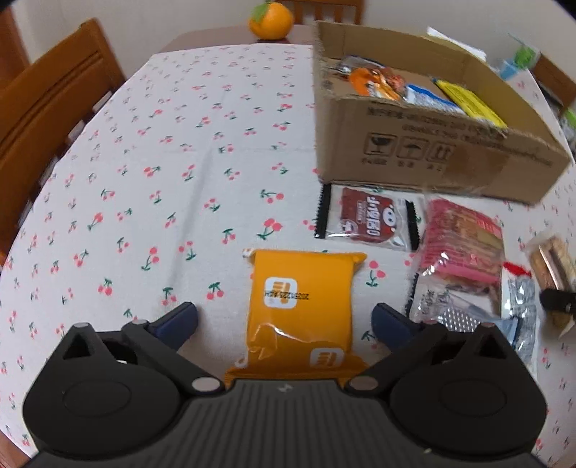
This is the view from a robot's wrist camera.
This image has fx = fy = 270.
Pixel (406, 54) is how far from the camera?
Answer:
~28.7 centimeters
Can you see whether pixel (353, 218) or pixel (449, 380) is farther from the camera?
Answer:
Pixel (353, 218)
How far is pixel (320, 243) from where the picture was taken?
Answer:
~17.5 centimeters
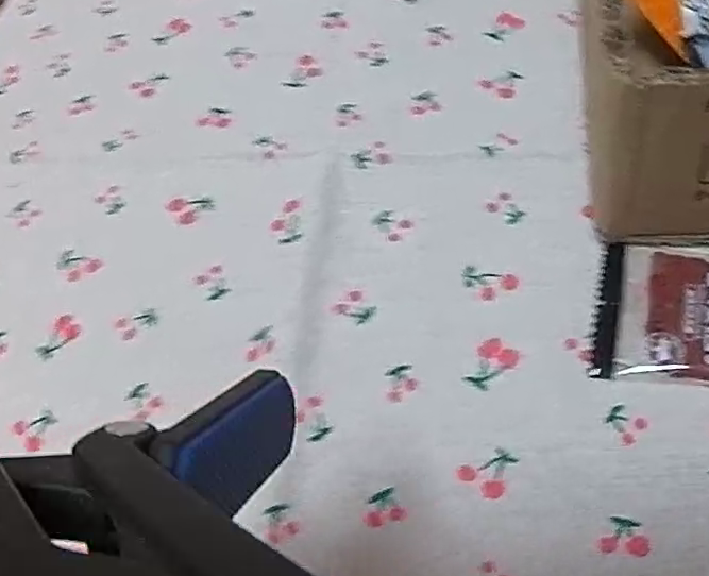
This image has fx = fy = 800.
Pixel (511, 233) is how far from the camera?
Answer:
~25.9 centimeters
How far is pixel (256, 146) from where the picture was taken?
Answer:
~29.6 centimeters
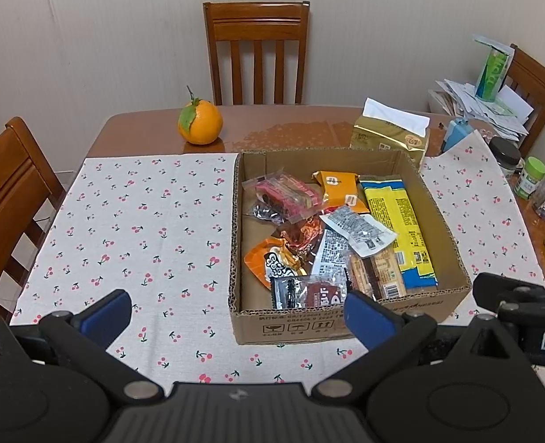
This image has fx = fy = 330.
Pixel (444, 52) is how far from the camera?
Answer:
~116.6 centimeters
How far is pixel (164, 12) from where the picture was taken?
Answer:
~100.9 centimeters
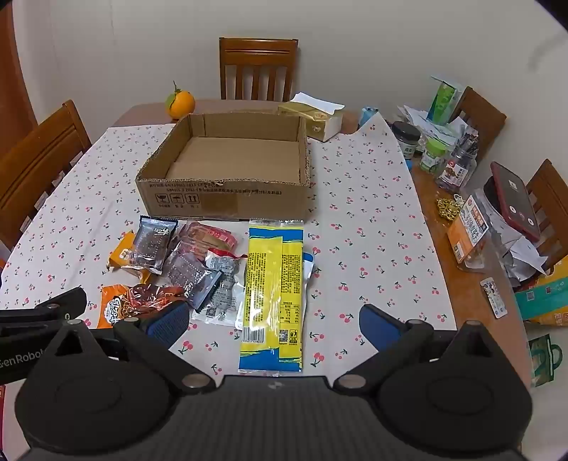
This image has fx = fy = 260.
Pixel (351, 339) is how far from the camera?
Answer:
~29.6 centimeters
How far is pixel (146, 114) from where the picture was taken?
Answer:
~65.1 centimeters
